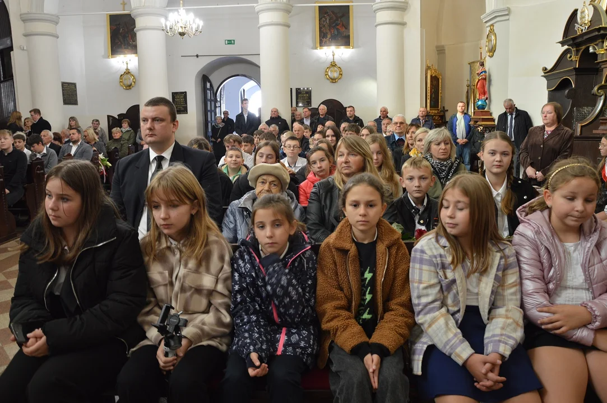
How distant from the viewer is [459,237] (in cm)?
248

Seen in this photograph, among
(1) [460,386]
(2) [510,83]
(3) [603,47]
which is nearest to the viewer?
(1) [460,386]

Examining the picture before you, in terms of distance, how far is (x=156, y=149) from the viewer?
3416 millimetres

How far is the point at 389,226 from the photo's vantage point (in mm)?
2676

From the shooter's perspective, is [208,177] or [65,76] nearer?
[208,177]

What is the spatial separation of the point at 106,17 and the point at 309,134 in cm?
1042

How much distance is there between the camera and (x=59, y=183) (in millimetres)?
2441

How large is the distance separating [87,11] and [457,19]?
38.9 feet

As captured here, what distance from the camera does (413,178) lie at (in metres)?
3.63

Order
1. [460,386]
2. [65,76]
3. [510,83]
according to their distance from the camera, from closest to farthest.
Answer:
[460,386] → [510,83] → [65,76]

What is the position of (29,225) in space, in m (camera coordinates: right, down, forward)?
(-1.31, 0.12, 2.55)

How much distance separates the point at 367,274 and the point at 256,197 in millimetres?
1321

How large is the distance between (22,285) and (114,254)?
47 cm

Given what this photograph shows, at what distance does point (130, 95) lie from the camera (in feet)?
57.2

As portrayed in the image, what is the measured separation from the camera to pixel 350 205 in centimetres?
262

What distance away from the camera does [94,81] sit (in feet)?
57.1

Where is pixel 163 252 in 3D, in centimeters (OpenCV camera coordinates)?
(-68, 25, 261)

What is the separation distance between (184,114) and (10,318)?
15317 mm

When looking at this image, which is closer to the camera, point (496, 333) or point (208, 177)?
point (496, 333)

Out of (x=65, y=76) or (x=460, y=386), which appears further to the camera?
(x=65, y=76)

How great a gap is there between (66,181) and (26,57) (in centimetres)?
1424

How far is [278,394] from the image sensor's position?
2225 mm

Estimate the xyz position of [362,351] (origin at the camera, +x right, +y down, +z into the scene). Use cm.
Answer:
(26, 66, 232)
